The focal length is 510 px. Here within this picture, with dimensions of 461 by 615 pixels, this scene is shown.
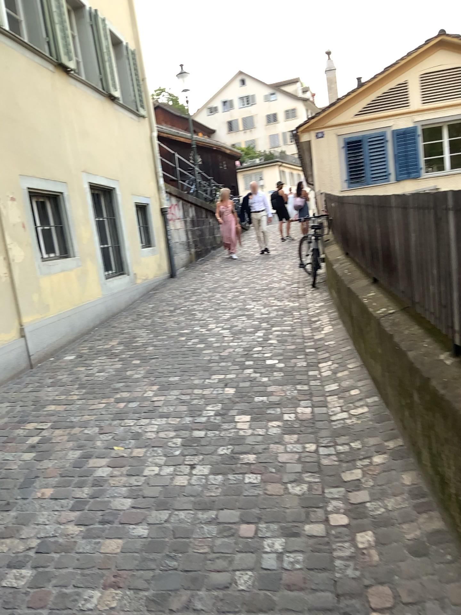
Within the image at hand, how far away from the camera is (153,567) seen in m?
2.07

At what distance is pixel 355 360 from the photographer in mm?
4074

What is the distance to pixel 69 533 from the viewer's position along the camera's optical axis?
2340 millimetres

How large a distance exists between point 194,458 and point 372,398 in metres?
1.21

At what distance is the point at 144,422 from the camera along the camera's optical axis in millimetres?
3436

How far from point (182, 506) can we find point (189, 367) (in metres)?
2.07

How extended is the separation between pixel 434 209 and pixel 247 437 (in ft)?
5.64

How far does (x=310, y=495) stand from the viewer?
8.03 ft

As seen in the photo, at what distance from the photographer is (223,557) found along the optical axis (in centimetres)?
209

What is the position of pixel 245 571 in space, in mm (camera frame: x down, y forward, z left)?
(1039, 2002, -53)

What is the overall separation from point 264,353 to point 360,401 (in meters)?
1.47

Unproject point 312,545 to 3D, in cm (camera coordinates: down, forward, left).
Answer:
(99, 211, -33)

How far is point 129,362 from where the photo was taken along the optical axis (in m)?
4.80

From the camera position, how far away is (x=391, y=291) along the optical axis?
314 cm

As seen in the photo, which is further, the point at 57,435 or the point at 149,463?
the point at 57,435

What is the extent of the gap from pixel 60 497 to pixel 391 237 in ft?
7.49

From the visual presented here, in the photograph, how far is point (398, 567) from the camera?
191 cm

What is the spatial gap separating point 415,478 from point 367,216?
1.91 m

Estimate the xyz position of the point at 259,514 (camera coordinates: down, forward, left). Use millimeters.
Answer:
(953, 2346, -128)

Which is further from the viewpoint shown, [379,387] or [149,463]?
[379,387]
